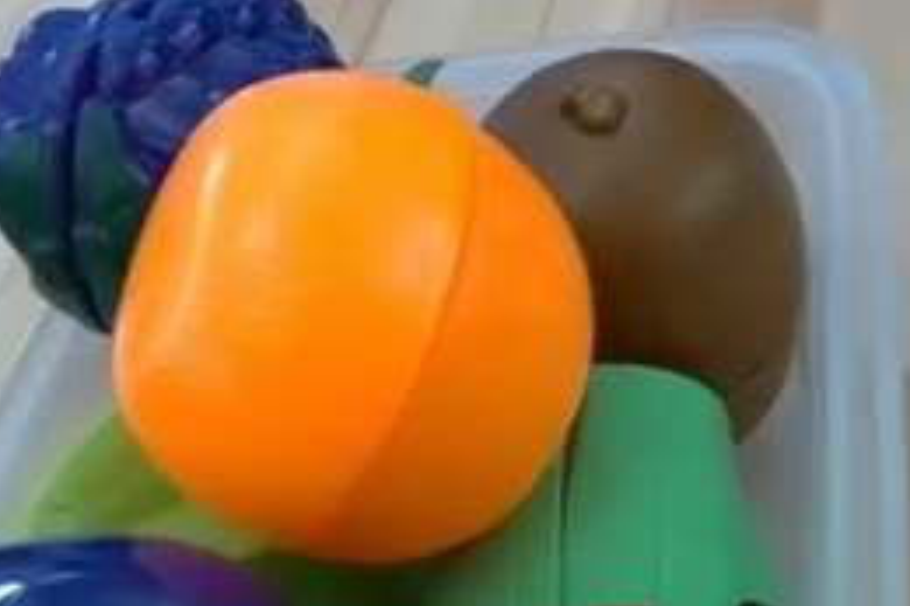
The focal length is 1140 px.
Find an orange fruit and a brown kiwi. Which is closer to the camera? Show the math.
Orange fruit: pixel (355, 317), depth ≈ 10.9 cm
Brown kiwi: pixel (635, 131), depth ≈ 14.6 cm
Compare the depths: 10.9 < 14.6
Closer to the camera: orange fruit
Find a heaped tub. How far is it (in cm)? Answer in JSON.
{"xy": [820, 457], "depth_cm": 18.9}
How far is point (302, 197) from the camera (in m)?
0.111
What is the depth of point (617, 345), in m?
0.147
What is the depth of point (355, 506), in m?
0.116
